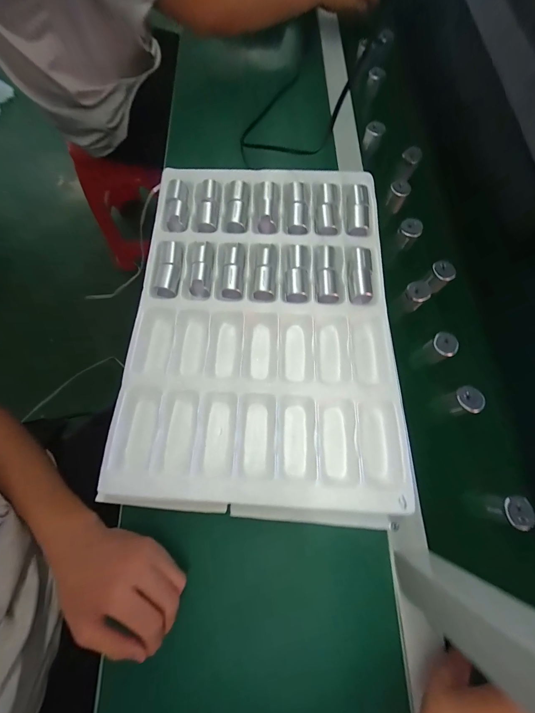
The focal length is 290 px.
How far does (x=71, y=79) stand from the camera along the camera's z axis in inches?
22.92

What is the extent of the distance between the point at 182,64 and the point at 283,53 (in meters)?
0.218

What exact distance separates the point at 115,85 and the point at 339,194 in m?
0.609

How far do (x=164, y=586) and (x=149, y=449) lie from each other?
0.127m

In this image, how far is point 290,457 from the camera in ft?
1.094

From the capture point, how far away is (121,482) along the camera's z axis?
0.968 feet

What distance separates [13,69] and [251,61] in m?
0.485

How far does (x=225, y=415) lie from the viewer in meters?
0.338

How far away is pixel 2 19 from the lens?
493mm

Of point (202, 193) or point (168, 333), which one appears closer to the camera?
point (168, 333)

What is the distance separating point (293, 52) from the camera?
63.5 centimetres

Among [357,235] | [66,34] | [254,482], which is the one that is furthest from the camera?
[66,34]

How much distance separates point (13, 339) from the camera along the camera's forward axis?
3.837 ft

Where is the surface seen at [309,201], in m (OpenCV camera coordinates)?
(0.061, -0.227, 0.433)

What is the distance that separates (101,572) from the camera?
26.6cm

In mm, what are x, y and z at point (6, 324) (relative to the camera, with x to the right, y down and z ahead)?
(-1039, -129, 1136)

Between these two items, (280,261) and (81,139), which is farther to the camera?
(81,139)

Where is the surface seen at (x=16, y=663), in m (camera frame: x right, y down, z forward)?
(-0.254, 0.311, 0.290)

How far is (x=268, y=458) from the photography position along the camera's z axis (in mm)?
329

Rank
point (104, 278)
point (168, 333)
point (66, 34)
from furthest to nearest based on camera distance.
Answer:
point (104, 278) > point (66, 34) > point (168, 333)

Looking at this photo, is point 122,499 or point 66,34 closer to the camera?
point 122,499

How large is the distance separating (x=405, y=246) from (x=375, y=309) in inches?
5.57

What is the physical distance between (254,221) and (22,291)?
3.868 ft
